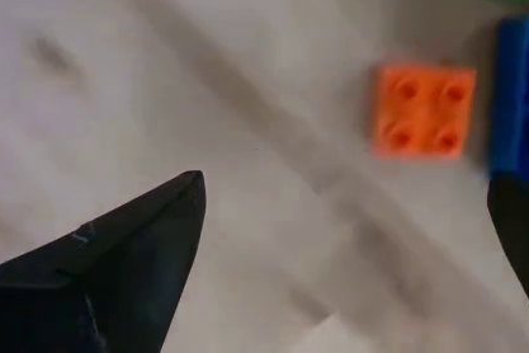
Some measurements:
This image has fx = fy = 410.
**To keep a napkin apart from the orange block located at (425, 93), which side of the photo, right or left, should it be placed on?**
Left.

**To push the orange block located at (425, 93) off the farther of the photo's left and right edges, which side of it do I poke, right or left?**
Right.

